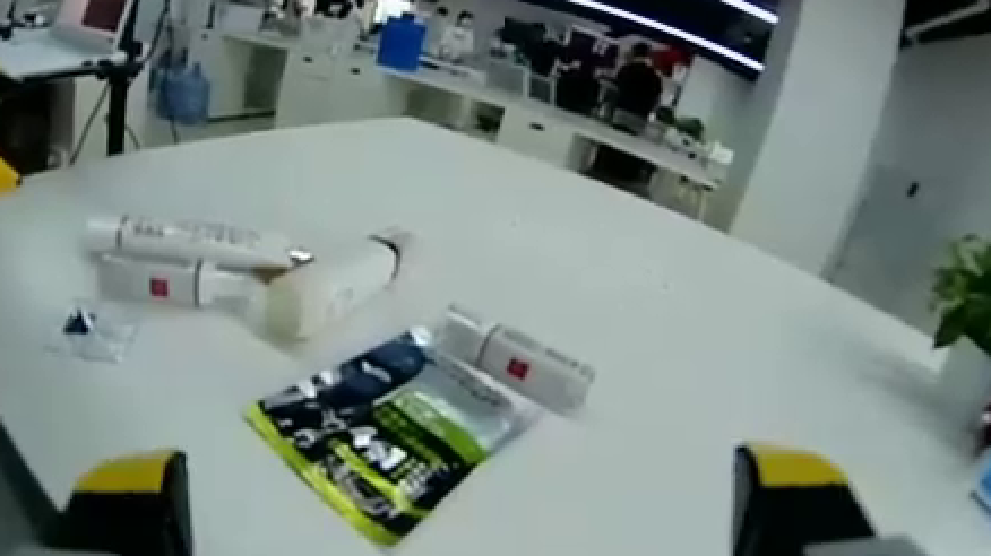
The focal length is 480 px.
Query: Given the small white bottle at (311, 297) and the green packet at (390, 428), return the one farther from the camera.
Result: The small white bottle.
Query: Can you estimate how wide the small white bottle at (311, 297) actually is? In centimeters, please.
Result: Close to 4.3 cm.
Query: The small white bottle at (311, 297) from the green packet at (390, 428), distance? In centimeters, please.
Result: Around 10.8 cm.
